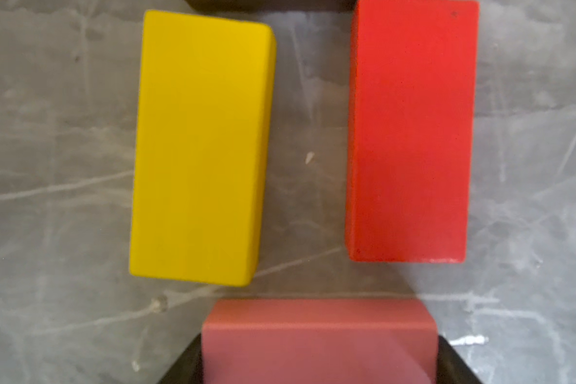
The segment joining the red block at (413, 42) and the yellow block at (209, 59) has a length of 2 inches.
The camera sees the yellow block at (209, 59) at a depth of 3 inches.
